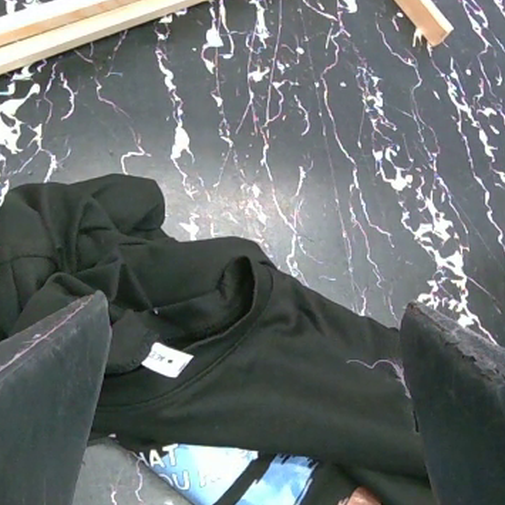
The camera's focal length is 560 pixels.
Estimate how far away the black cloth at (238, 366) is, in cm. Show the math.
Real span: about 11.7 cm
Edges: (192, 444), (293, 277)
Span in the image = sqrt((293 - 192)^2 + (444 - 277)^2) = 195 px
Depth = focal length * real span / span in the image = 560 * 11.7 / 195 = 33.6 cm
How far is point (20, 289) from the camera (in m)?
0.30
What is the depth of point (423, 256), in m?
0.46
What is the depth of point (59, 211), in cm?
34.4
